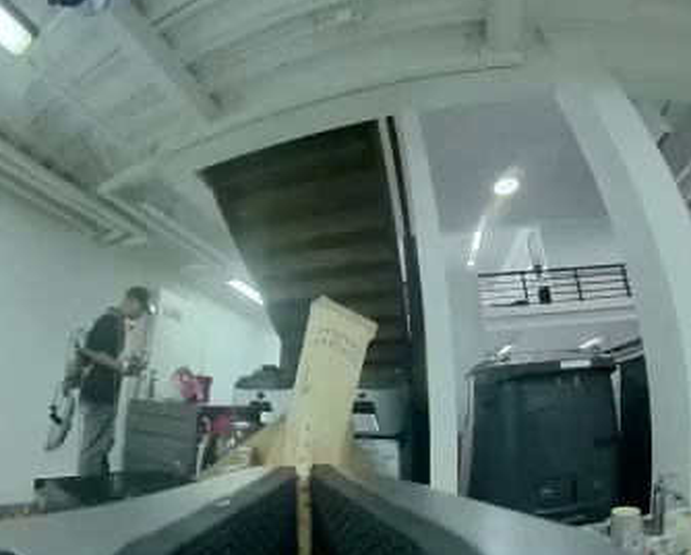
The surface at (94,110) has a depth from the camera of 168 cm.
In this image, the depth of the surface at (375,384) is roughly 200 cm.
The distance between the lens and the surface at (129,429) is 131 cm.
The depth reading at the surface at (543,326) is 644 cm.
